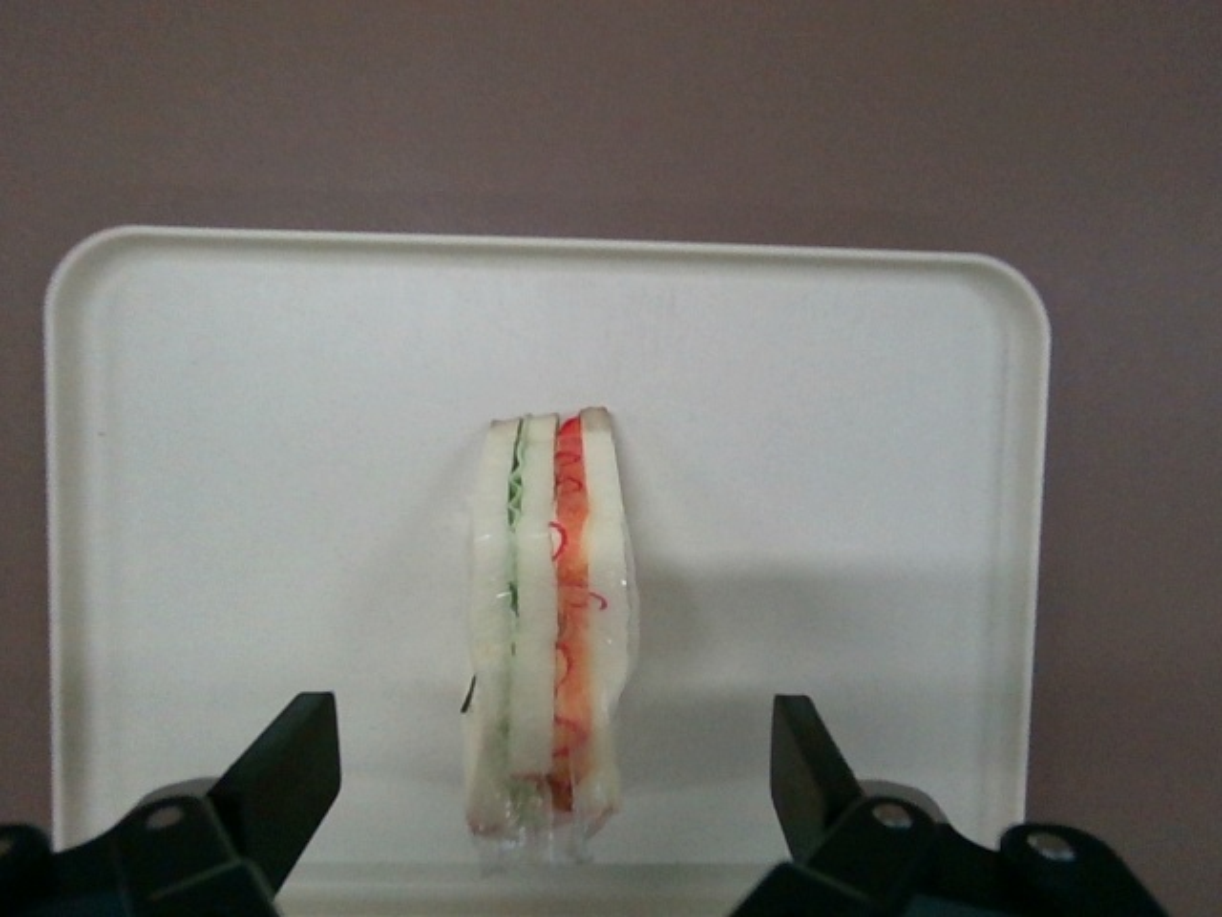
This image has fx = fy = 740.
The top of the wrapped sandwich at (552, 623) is 7.3 cm above the table.
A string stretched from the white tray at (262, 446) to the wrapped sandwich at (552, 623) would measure 14.0 cm.
